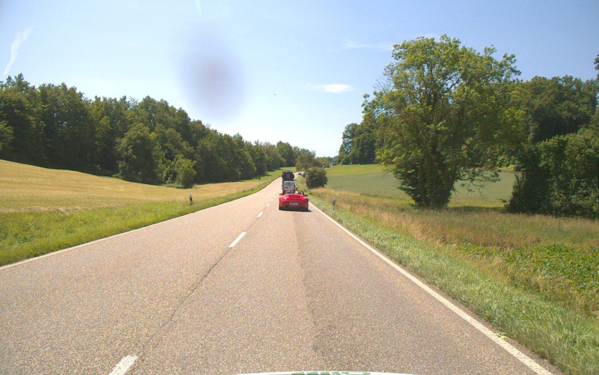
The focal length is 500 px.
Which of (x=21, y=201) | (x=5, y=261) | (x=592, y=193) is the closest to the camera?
(x=5, y=261)

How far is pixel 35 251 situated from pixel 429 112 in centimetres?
5599

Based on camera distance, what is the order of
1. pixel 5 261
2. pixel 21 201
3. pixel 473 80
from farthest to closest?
pixel 473 80 → pixel 21 201 → pixel 5 261

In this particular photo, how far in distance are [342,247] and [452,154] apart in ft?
144

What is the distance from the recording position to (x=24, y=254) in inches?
393

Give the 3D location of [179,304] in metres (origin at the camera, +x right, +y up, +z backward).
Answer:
(-1.59, -1.46, -6.42)

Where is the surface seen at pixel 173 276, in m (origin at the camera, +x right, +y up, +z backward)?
(-2.18, -1.45, -8.41)

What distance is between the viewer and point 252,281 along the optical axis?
809 centimetres

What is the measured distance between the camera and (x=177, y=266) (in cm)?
930

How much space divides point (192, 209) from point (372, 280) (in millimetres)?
20816

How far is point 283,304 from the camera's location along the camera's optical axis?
6546mm

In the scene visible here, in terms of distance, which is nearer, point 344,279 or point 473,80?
point 344,279

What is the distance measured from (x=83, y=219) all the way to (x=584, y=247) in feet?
87.9

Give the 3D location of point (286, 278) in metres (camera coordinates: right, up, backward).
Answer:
(-0.29, -1.49, -8.43)

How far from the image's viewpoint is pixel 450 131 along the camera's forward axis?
56773 millimetres

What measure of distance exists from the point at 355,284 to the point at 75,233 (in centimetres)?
918

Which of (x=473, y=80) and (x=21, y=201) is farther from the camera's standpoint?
(x=473, y=80)

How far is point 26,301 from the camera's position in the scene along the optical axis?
6.44m

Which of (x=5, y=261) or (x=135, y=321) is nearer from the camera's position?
(x=135, y=321)

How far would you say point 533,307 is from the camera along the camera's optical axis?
609 cm

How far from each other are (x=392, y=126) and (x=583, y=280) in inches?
1953

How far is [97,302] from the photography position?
6.36m

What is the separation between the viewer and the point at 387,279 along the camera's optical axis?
8483 mm
